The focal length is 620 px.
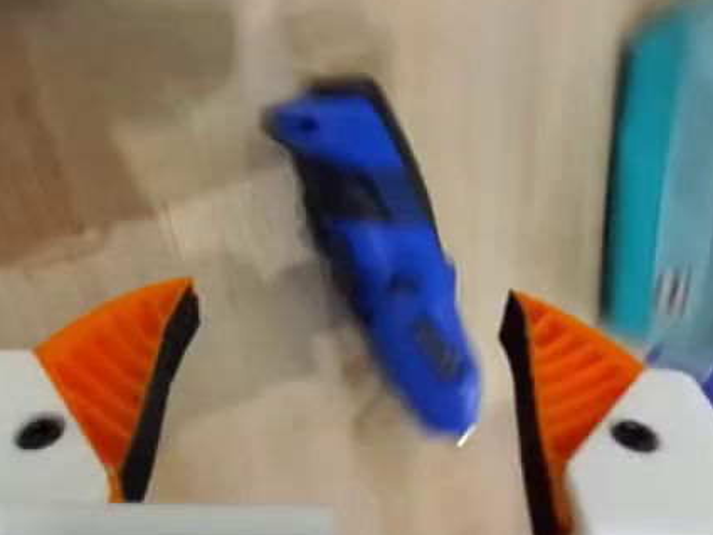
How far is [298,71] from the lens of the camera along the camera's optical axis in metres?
0.25

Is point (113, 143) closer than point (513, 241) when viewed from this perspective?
Yes

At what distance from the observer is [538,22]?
1.052 ft

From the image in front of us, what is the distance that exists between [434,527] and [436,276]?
8.28 inches

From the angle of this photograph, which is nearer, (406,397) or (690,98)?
(406,397)

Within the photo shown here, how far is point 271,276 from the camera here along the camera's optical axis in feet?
0.91

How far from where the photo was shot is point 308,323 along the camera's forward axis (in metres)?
0.30

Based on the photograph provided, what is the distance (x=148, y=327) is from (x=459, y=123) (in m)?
0.20

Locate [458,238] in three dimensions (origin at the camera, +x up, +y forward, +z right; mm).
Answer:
(16, 338, 55)

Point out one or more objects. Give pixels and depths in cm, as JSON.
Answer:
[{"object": "blue screwdriver", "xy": [390, 290], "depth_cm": 26.8}]

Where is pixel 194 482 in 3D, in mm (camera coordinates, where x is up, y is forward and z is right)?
(-102, 288, -77)

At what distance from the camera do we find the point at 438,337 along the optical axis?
28.4 cm

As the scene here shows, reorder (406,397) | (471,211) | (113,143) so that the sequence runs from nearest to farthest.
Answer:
(113,143) < (406,397) < (471,211)

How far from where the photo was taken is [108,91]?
0.21 m

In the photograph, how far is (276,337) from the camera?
290 mm

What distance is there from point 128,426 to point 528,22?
271 millimetres

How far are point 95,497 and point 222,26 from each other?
0.17 metres

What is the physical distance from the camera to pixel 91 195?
221mm
